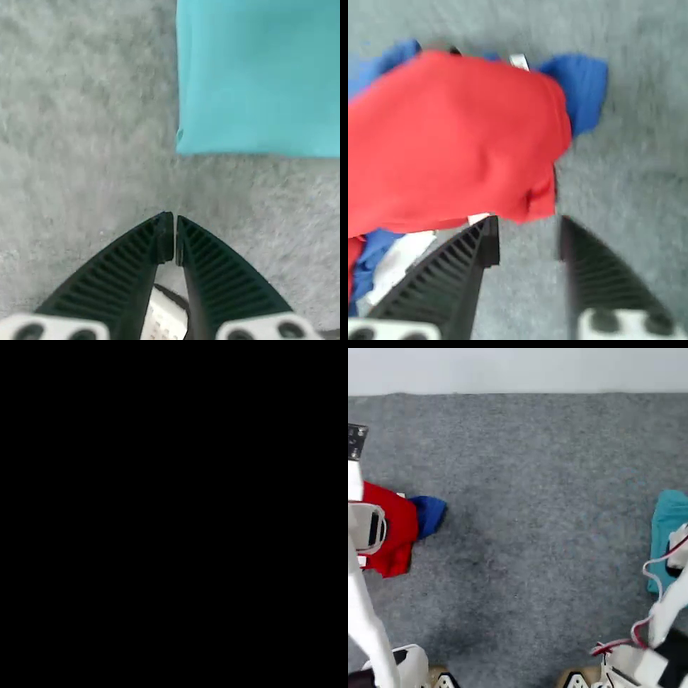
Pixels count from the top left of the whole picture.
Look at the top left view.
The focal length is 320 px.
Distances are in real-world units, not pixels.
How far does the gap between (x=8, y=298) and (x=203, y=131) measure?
23.3 centimetres

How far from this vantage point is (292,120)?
173mm

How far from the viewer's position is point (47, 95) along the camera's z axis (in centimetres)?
20.6

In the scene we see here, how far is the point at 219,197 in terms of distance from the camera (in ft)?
0.736

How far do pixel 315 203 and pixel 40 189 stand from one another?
195mm

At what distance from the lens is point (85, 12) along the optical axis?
0.183 metres

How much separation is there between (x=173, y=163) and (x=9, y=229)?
0.456 ft

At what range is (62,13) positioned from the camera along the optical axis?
7.25 inches

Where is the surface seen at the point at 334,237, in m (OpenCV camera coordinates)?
(0.122, 0.050, 0.229)

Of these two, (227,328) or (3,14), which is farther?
(3,14)

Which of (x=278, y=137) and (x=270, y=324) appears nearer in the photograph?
(x=270, y=324)

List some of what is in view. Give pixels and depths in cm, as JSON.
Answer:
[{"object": "teal shirt", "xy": [295, 71], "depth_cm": 16.1}]

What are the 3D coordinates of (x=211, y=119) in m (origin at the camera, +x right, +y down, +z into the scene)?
(0.023, -0.029, 0.179)

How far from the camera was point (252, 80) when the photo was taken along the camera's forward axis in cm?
16.6

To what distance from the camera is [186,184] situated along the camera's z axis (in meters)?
0.223

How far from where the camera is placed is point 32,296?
0.937ft

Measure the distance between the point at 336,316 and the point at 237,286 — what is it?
0.757 feet

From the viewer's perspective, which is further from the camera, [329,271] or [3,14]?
[329,271]
